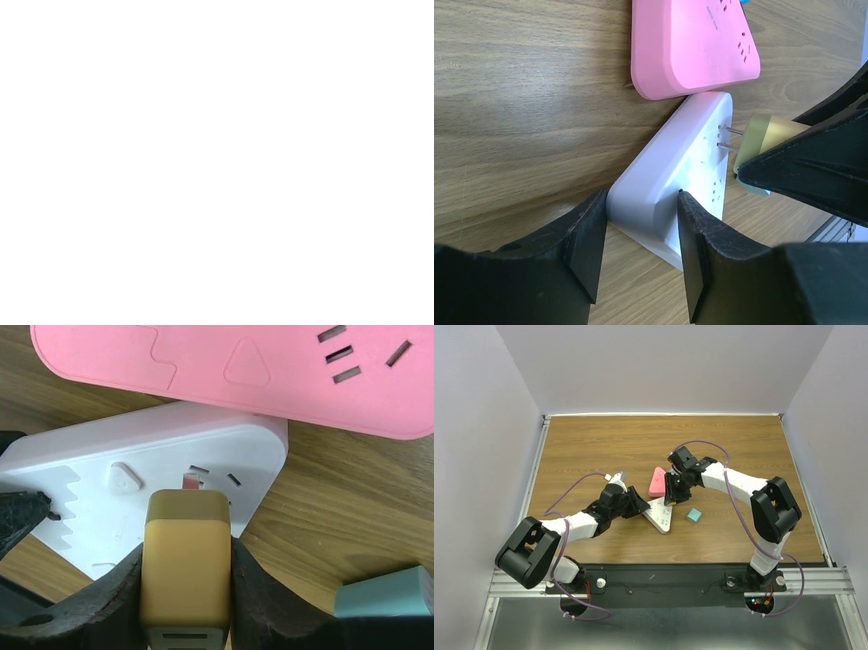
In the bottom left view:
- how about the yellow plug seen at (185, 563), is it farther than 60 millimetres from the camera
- yes
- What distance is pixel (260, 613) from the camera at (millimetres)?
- Approximately 76 millimetres.
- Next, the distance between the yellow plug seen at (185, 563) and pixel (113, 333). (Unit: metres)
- 0.084 metres
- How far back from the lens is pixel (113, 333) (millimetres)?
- The depth is 131 millimetres.
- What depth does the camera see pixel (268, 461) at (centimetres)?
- Around 14.3 centimetres.
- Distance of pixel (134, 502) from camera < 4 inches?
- no
